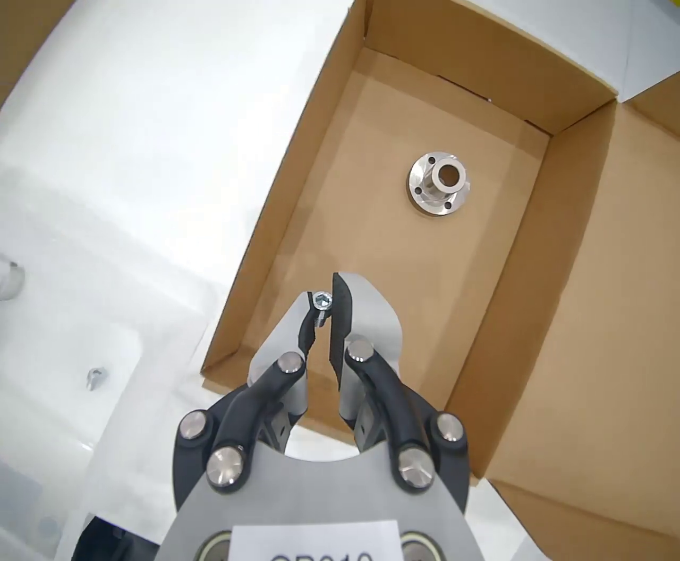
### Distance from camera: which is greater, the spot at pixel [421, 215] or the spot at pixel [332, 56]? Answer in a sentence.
When the spot at pixel [421, 215] and the spot at pixel [332, 56] are compared by camera distance, the farther is the spot at pixel [421, 215].

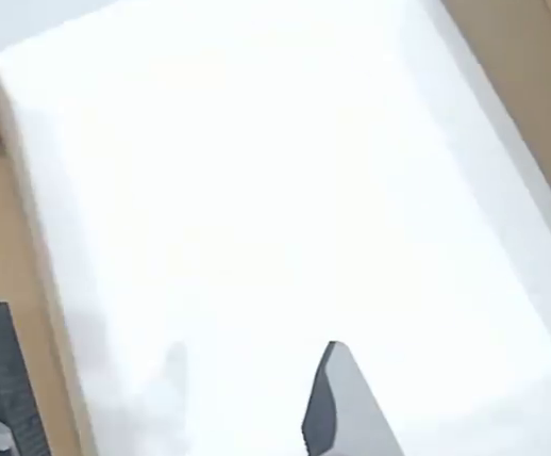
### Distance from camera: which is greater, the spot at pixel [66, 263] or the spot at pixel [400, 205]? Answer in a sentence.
When the spot at pixel [66, 263] and the spot at pixel [400, 205] are compared by camera distance, the farther is the spot at pixel [400, 205].

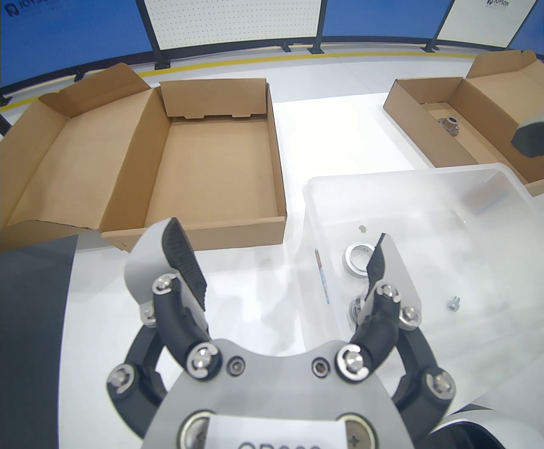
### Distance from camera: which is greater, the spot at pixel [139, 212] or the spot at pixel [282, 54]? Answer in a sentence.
When the spot at pixel [139, 212] and the spot at pixel [282, 54] are compared by camera distance, the farther is the spot at pixel [282, 54].

